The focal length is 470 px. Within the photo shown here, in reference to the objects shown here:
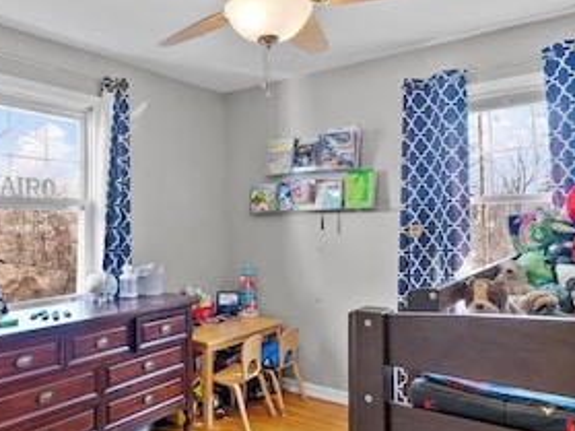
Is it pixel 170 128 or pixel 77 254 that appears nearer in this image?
pixel 77 254

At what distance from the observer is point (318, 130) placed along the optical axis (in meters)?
3.56

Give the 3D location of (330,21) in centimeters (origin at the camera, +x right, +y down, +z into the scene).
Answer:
(21, -107, 269)

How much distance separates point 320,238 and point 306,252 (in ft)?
0.54

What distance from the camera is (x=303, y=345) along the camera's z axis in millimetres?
3642

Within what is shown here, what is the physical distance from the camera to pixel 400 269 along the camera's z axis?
3.15 meters

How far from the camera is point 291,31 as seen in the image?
5.62 ft

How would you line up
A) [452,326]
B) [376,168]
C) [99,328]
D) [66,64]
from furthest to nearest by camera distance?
[376,168]
[66,64]
[99,328]
[452,326]

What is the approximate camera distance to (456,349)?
0.90 metres

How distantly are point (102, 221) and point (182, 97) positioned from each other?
1216mm

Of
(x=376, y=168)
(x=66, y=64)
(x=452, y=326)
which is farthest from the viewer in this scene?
(x=376, y=168)

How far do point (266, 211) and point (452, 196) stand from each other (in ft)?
4.48

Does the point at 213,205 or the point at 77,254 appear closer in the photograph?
the point at 77,254

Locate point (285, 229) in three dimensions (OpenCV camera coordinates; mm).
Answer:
(-55, 114, 3716)

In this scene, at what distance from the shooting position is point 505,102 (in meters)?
3.00

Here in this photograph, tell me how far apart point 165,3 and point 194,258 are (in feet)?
6.43

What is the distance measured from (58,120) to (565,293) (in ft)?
9.12

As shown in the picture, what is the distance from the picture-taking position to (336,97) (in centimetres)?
349

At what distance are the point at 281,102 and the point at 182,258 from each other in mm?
1440

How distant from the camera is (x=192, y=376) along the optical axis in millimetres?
2916

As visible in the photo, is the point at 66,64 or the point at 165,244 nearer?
the point at 66,64

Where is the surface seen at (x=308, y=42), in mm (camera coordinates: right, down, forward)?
(69, -783, 2183)

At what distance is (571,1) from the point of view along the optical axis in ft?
8.58
